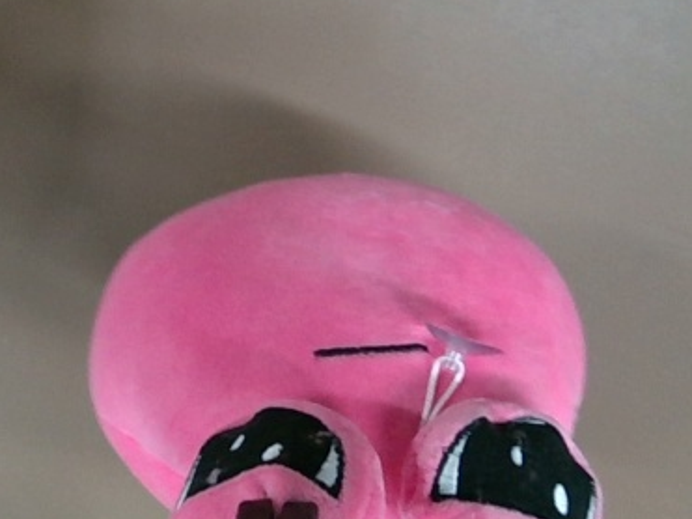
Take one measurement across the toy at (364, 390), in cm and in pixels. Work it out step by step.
Real size ≈ 15.9 cm
Endpoints: (92, 343), (575, 427)
Size in the image = √((575 - 92)² + (427 - 343)²) = 490 px
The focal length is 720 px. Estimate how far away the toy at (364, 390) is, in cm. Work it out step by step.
Distance = focal length × real size / size in the image = 720 × 15.9 / 490 = 23.4 cm
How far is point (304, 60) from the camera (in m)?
0.472
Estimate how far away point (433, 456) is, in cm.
17.9
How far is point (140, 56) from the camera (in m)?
0.480
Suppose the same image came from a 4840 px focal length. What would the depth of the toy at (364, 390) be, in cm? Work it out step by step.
Distance = focal length × real size / size in the image = 4840 × 15.9 / 490 = 157.1 cm
